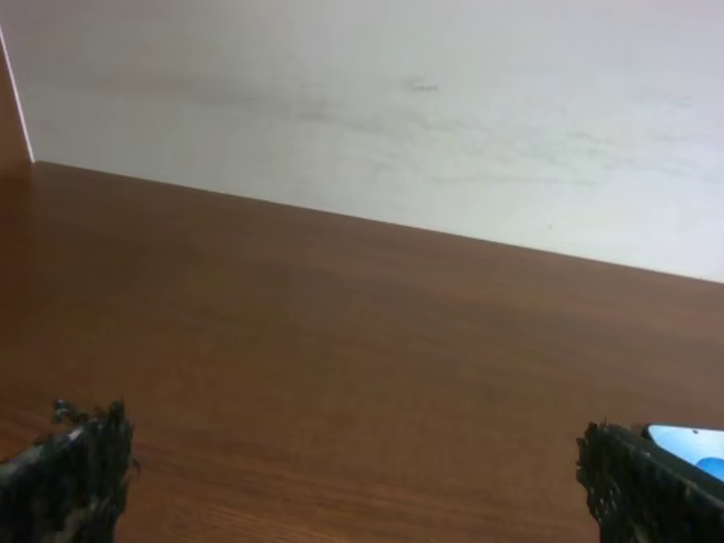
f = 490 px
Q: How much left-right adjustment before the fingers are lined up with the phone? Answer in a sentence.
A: The arm's lateral step to align the jaws with the phone is 250 mm to the right.
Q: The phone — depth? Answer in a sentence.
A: From the viewpoint of this photo, the phone is 343 mm away.
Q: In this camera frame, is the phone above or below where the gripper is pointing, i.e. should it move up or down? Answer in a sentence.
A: To line up on the phone, the camera view shows the gripper should go down.
